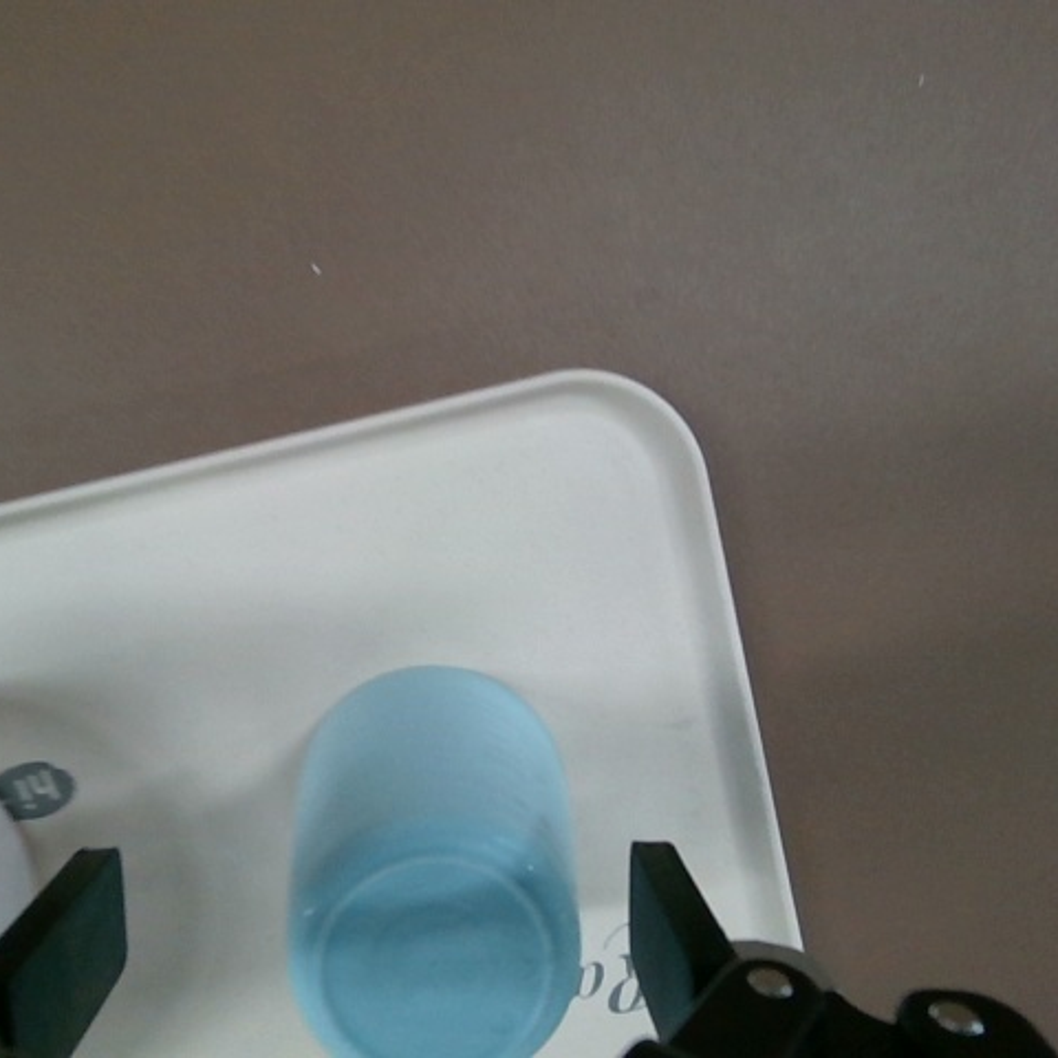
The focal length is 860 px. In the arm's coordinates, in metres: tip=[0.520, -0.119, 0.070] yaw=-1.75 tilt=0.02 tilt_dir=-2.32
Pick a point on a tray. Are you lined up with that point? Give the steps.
Tray: at (135, 640)
Going straight down, the gripper lands at: (380, 861)
Offset right in the picture ~ -0.070 m
Offset up in the picture ~ 0.028 m
Picture right, in the arm's axes = (cos(yaw), sin(yaw)) = (cos(-1.75), sin(-1.75)) = (-0.178, -0.984)
Picture up, in the arm's axes = (-sin(yaw), cos(yaw)) = (0.984, -0.178)
Move = offset right * picture right + offset up * picture up = -0.070 * (-0.178, -0.984) + 0.028 * (0.984, -0.178) = (0.040, 0.064) m
New position = tip + move = (0.520, -0.119) + (0.040, 0.064) = (0.560, -0.055) m
Length of the move = sqrt(0.040**2 + 0.064**2) = 0.075 m
Lined up (within 0.02 m)? 0.075 >= 0.02, so no
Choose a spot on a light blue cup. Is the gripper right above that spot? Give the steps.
Light blue cup: at (435, 913)
Going straight down, the gripper lands at: (380, 861)
Offset right in the picture ~ 0.010 m
Offset up in the picture ~ -0.001 m
Picture right, in the arm's axes = (cos(yaw), sin(yaw)) = (cos(-1.75), sin(-1.75)) = (-0.178, -0.984)
Picture up, in the arm's axes = (-sin(yaw), cos(yaw)) = (0.984, -0.178)
Move = offset right * picture right + offset up * picture up = 0.010 * (-0.178, -0.984) + (-0.001) * (0.984, -0.178) = (-0.003, -0.010) m
New position = tip + move = (0.520, -0.119) + (-0.003, -0.010) = (0.517, -0.129) m
Length of the move = sqrt((-0.003)**2 + (-0.010)**2) = 0.010 m
Lined up (within 0.02 m)? 0.010 < 0.02, so yes
